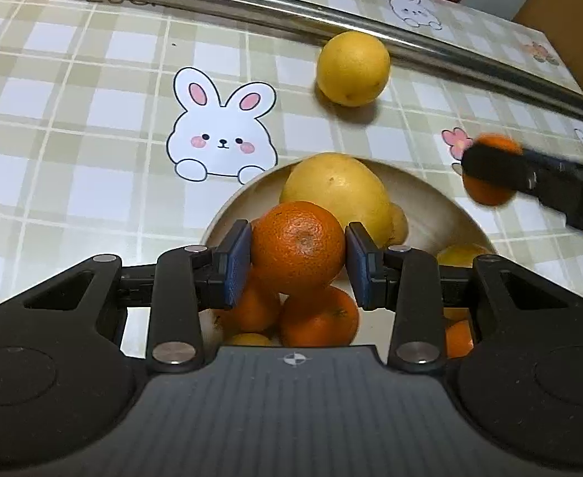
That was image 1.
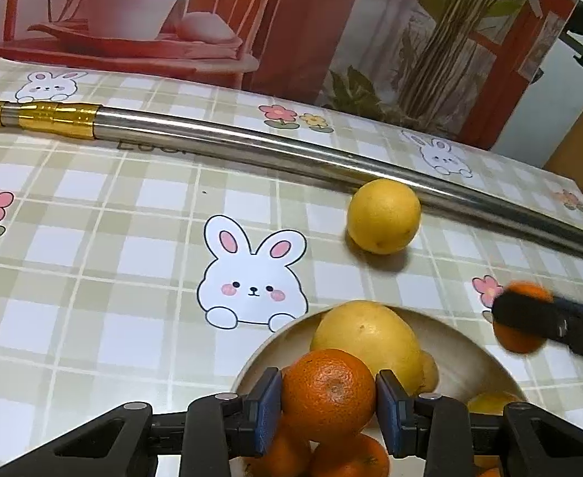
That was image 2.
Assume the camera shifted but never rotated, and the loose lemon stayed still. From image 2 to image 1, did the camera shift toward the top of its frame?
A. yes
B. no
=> B
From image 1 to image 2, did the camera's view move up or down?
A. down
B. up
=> B
